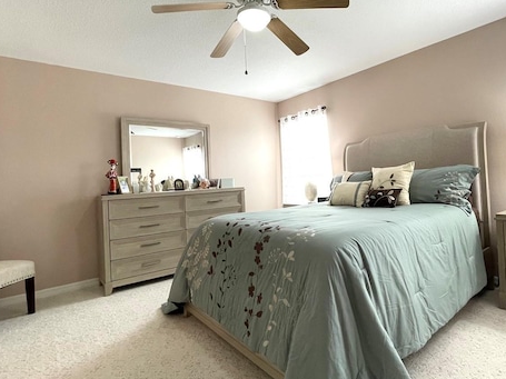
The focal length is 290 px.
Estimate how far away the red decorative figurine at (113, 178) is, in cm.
313.5
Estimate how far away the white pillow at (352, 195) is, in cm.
273.0
